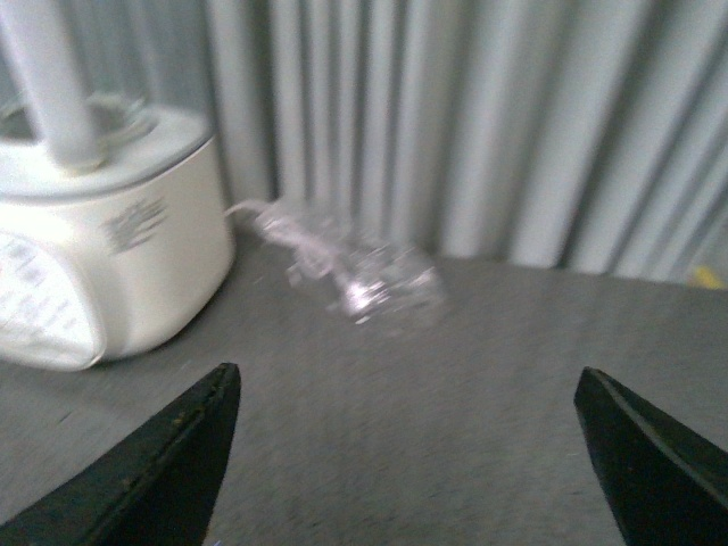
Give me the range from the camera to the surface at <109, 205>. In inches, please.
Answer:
12.3 in
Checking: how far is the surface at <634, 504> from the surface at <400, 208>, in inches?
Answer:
19.0 in
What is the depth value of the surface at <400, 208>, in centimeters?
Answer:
54.7 cm
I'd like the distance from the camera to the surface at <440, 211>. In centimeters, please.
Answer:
57.9 cm
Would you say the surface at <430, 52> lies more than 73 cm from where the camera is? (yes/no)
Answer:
no
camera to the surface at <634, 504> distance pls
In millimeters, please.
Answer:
81 mm
